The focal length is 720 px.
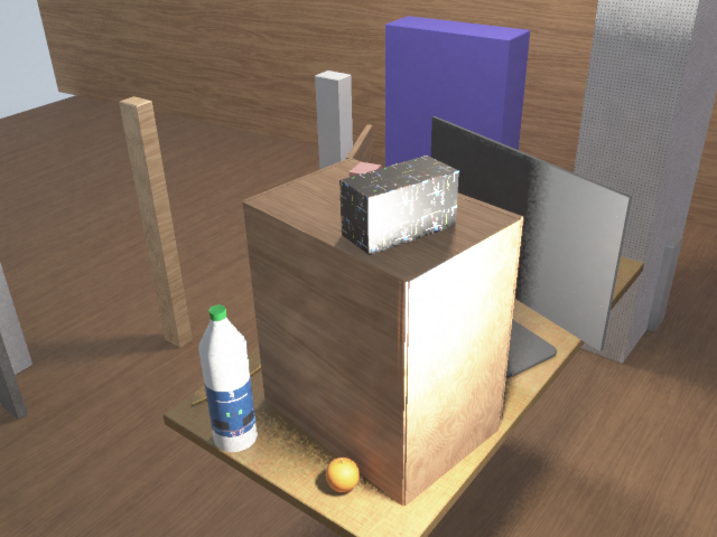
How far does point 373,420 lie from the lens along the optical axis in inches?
49.84

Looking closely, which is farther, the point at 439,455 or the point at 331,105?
the point at 331,105

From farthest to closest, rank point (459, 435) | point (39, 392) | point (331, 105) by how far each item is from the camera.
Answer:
point (331, 105)
point (39, 392)
point (459, 435)

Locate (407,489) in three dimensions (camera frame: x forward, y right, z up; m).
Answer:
(1.285, 0.086, -0.391)

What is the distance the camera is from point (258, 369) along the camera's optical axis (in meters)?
1.64

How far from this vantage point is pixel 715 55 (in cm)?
241.6

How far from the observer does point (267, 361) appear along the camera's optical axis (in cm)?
147.8

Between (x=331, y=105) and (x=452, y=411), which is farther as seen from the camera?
(x=331, y=105)

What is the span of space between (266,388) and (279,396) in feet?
0.15

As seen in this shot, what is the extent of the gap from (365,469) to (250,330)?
1.65 m

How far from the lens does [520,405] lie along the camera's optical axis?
1.53m

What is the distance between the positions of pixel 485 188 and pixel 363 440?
61.5 centimetres

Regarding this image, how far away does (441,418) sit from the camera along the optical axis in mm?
1281

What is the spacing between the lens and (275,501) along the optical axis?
216.8 cm

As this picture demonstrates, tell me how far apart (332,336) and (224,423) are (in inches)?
11.97

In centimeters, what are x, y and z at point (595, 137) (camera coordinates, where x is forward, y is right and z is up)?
(240.0, 77.2, 43.0)

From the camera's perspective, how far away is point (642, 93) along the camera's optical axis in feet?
7.39
